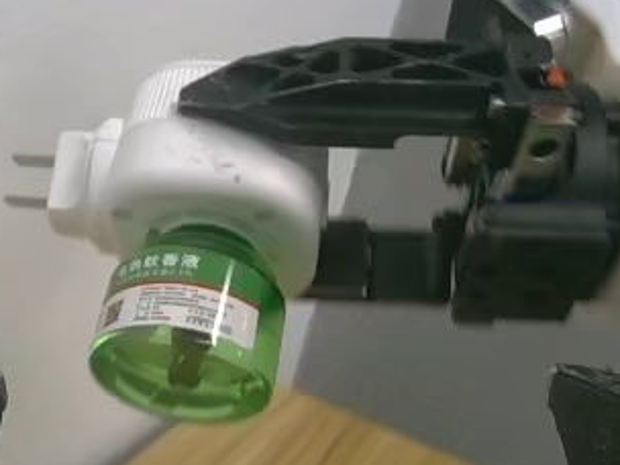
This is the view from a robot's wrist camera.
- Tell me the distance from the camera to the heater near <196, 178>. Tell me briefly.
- I'd say 16.5 cm.
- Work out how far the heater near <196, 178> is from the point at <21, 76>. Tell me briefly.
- Roughly 15.8 cm.
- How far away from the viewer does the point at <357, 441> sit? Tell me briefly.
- Maybe 54.6 cm.
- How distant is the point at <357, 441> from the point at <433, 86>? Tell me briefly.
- Just about 40.9 cm.
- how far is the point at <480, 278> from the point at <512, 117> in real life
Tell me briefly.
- They're about 3.8 cm apart.
